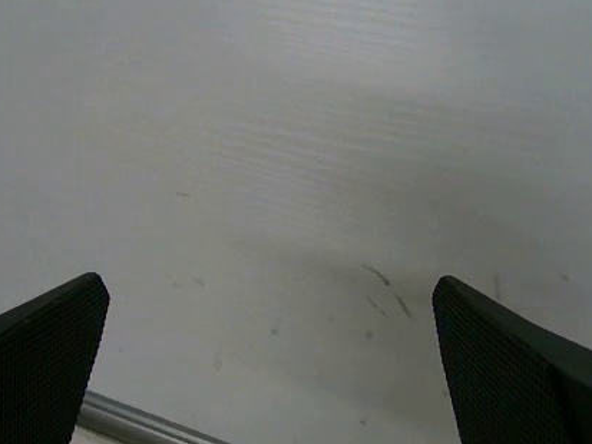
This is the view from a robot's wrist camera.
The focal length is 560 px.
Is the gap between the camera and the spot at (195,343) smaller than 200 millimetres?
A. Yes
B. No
B
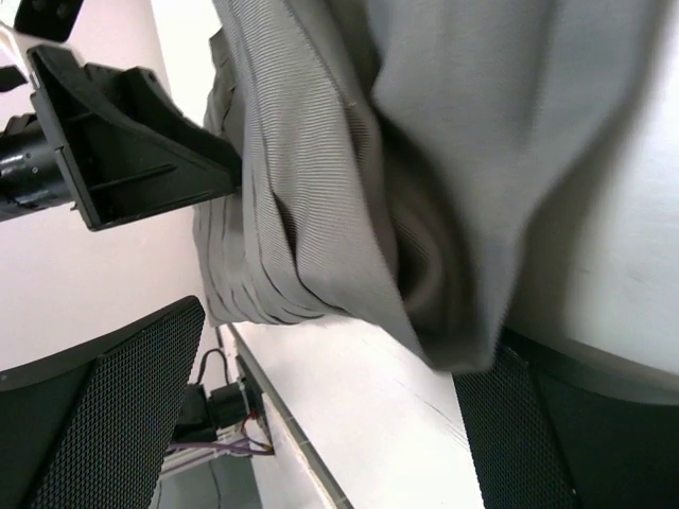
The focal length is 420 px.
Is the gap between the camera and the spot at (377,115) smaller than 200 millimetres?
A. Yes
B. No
A
